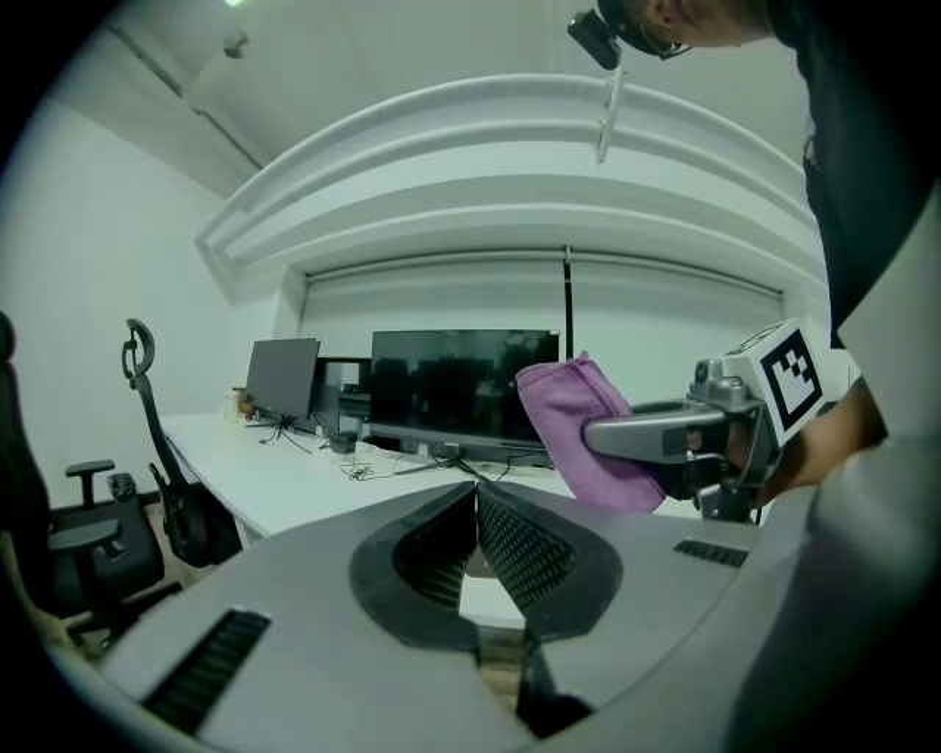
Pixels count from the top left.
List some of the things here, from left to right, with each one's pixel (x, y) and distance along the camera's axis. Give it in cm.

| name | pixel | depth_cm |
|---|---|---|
| black computer monitor | [281, 372] | 88.2 |
| black computer monitor | [460, 387] | 66.0 |

